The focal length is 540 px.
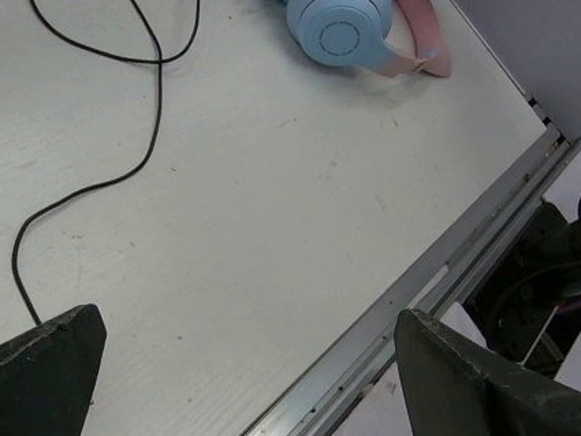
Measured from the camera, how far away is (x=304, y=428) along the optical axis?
336mm

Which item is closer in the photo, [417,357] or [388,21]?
[417,357]

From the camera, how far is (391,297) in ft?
1.382

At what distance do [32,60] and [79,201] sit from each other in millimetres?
103

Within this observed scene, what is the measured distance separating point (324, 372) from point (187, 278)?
0.114 m

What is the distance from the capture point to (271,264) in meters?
0.376

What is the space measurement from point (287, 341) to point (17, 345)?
262 millimetres

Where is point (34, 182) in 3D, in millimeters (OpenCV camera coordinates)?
(-152, -21, 314)

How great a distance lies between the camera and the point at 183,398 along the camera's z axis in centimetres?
30.5

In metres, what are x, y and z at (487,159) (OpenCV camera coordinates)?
(0.203, -0.060, 0.569)

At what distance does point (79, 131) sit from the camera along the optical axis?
1.128 ft

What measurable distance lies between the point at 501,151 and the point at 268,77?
281 millimetres

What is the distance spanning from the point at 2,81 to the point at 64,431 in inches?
11.04

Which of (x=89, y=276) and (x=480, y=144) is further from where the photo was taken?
(x=480, y=144)

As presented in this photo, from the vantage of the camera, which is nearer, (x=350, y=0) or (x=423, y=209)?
(x=350, y=0)

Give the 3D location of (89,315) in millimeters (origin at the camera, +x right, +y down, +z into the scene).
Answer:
(-54, 26, 140)

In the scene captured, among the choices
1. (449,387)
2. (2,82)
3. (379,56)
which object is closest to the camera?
(449,387)

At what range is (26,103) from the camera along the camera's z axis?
333 millimetres

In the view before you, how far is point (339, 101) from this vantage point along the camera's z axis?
19.15 inches

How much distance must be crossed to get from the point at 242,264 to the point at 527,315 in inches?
11.16

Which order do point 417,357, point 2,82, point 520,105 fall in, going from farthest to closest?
point 520,105 → point 2,82 → point 417,357

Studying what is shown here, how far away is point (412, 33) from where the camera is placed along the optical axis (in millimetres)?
590

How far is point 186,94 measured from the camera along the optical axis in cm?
40.1
